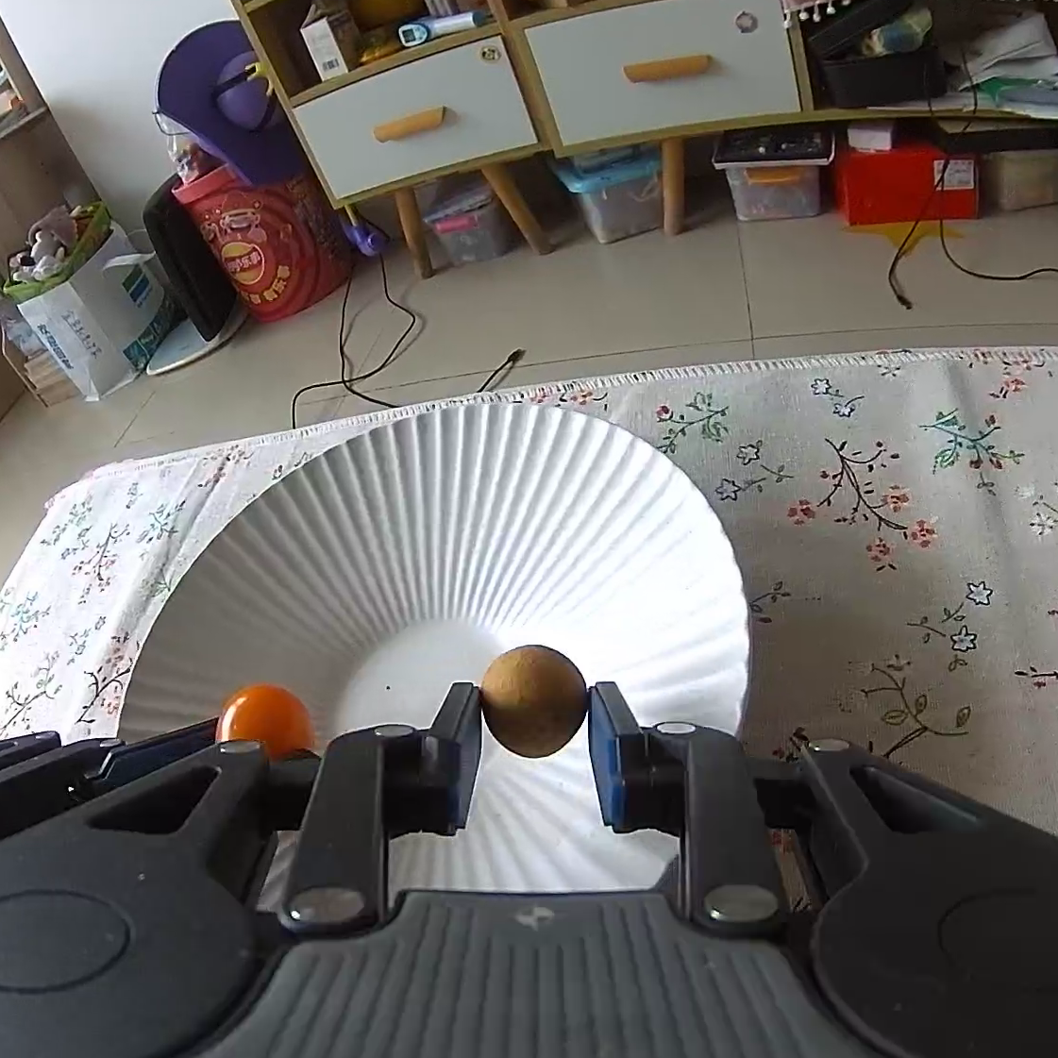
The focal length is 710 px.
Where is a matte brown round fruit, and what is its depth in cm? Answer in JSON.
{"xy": [532, 700], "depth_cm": 13.1}
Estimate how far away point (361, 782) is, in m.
0.08
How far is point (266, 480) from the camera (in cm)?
34.7
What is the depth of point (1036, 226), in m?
0.80
